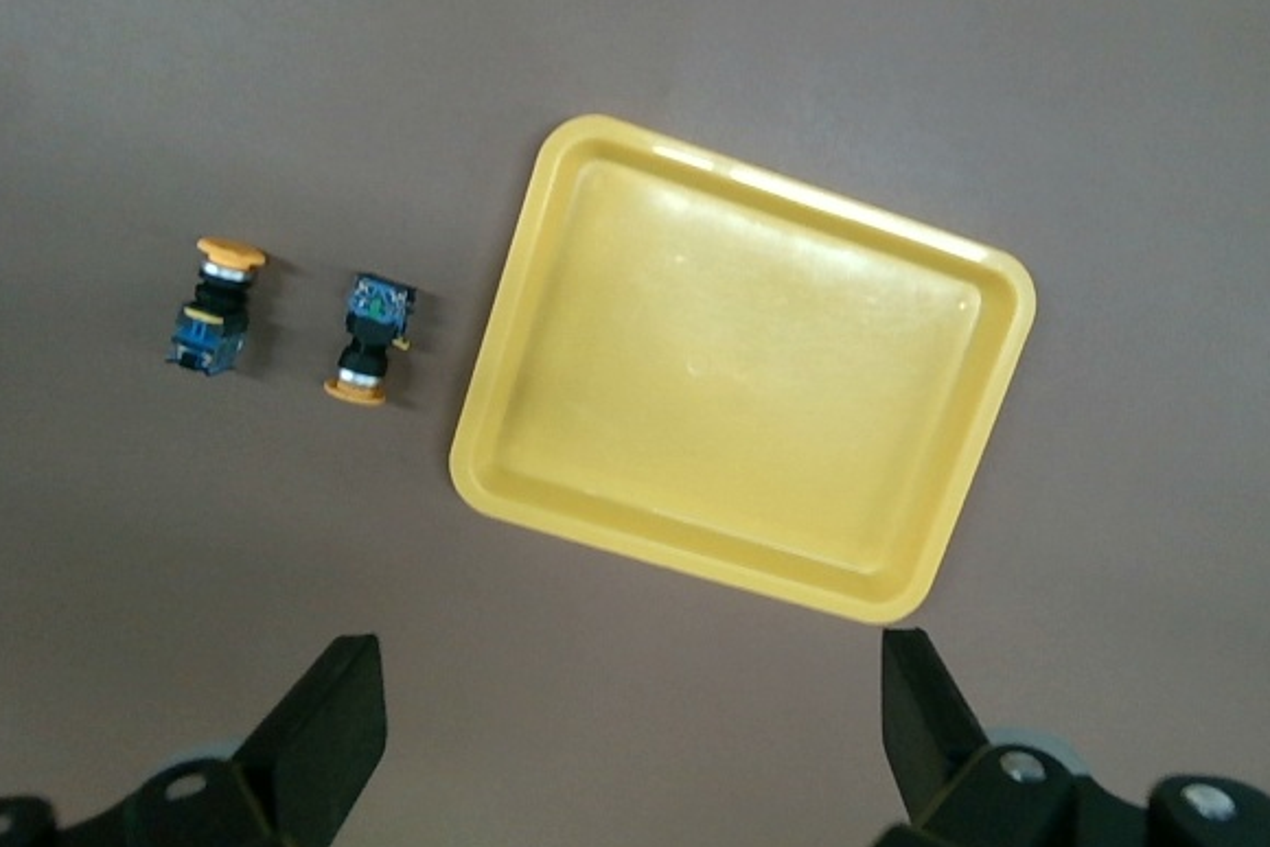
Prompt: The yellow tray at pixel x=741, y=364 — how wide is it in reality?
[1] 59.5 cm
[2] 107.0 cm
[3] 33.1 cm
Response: [3]

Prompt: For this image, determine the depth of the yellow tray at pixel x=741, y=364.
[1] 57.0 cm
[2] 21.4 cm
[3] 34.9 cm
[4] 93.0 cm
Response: [1]

